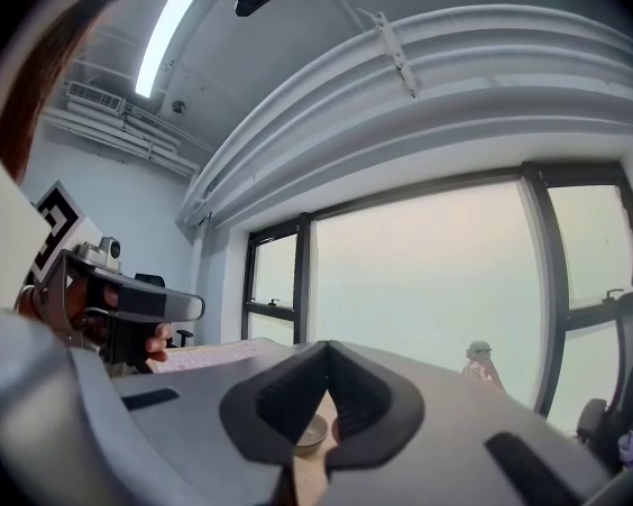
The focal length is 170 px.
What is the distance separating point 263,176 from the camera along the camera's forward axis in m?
1.33

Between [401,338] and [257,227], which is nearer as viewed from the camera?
[401,338]

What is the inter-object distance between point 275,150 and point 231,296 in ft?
5.13

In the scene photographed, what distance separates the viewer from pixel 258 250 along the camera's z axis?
2.02 metres

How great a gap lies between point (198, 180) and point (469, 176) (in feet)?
7.04

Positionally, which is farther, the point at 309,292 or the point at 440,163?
the point at 309,292

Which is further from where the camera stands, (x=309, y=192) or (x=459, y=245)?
(x=309, y=192)

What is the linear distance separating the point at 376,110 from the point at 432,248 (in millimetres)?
851

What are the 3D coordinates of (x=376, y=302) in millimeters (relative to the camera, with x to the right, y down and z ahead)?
(392, 325, 1041)

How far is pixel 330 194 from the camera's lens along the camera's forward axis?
1.20 meters

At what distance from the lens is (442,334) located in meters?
0.74

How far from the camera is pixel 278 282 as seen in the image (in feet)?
5.51

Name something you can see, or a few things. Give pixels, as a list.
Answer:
- long white ceiling strip light [166, 35]

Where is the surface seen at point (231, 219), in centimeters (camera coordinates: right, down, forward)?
(-103.8, -41.3, 195.9)

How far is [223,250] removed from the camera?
1.91 m

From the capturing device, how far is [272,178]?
1.41 metres

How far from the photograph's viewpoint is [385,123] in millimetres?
813

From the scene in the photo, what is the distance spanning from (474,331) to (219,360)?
4.321 ft
